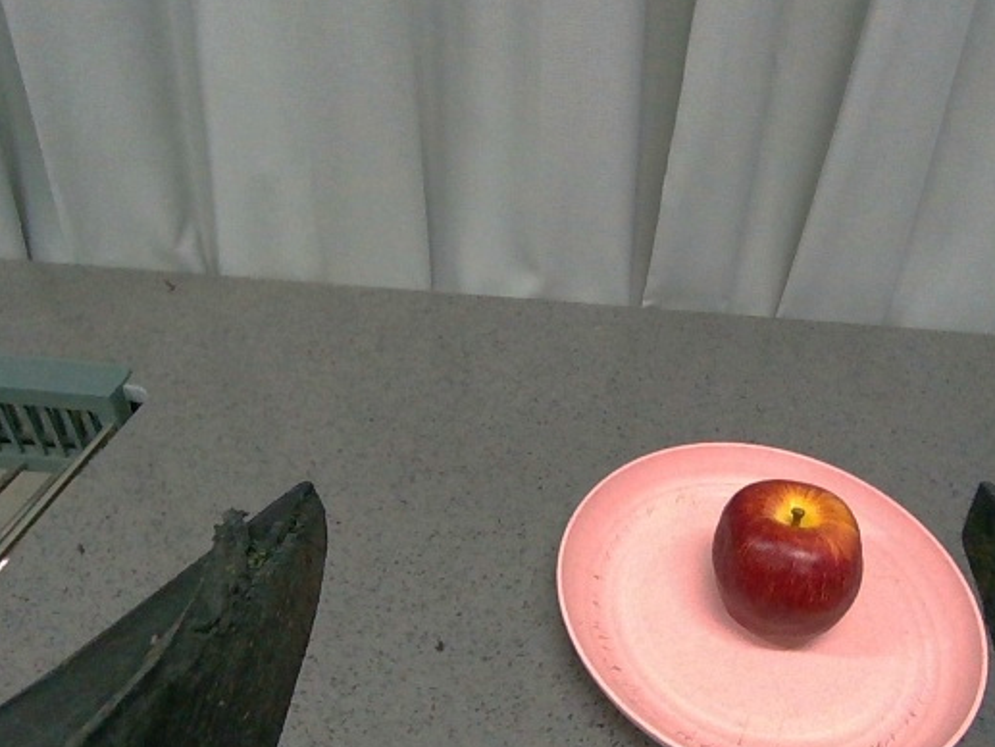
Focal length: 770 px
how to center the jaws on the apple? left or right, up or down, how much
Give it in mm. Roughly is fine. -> right: 99 mm, down: 199 mm
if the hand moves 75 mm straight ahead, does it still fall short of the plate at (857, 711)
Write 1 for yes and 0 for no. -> 1
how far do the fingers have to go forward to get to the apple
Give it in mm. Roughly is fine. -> 204 mm
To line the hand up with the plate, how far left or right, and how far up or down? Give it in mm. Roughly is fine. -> right: 136 mm, down: 273 mm
